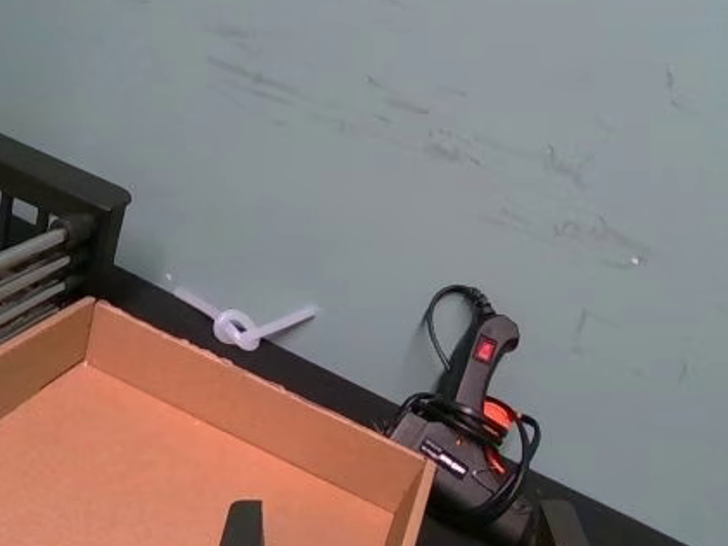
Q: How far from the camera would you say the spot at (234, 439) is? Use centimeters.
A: 36.2 cm from the camera.
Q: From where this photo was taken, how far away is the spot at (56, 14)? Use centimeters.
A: Close to 44.2 cm.
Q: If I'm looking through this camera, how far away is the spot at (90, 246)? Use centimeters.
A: It's 36.2 cm away.
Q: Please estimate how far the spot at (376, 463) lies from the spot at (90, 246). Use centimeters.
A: It comes to 18.8 cm.
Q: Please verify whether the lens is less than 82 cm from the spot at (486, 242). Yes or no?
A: Yes.
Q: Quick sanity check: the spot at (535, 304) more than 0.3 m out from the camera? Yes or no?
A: Yes.
